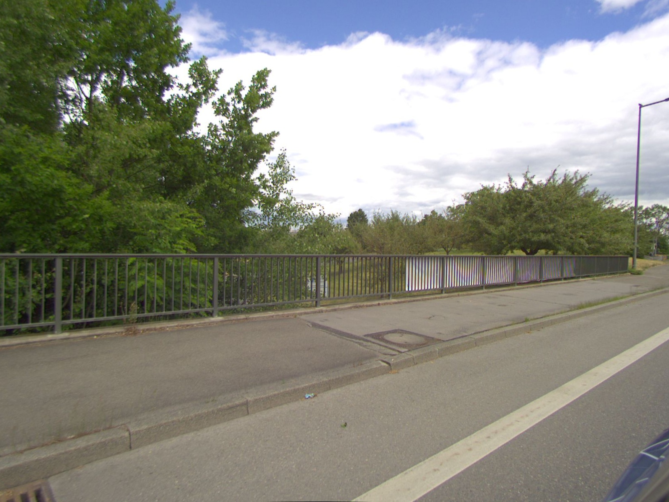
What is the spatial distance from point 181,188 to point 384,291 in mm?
5209

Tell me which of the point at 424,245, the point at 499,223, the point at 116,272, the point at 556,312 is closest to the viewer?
the point at 116,272

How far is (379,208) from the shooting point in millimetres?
64403

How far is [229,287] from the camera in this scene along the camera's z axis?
35.5 feet

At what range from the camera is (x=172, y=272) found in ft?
25.1

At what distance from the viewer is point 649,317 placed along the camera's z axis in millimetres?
9492

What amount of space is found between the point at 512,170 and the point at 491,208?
4479 mm

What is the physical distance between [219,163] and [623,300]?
11266 mm

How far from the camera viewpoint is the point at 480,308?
9101mm

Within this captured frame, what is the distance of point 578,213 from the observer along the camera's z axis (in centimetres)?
2636

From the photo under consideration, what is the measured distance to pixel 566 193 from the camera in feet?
78.6

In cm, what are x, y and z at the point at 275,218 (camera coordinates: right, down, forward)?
(-156, -84, 1093)

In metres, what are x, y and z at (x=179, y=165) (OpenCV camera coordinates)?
(-3.41, -1.80, 8.95)

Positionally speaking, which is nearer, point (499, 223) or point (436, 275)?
point (436, 275)

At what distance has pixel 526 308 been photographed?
30.8 feet

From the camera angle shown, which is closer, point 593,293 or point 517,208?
point 593,293

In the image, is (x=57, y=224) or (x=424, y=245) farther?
(x=424, y=245)

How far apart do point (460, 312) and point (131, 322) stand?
6.58 metres

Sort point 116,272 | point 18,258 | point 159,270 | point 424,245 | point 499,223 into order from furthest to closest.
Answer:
point 424,245
point 499,223
point 116,272
point 159,270
point 18,258

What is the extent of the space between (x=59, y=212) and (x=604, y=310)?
12.1 metres

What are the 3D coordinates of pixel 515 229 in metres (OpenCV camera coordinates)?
(10.64, -1.21, 24.88)

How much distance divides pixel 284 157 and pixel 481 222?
74.0ft

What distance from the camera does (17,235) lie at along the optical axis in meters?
5.85
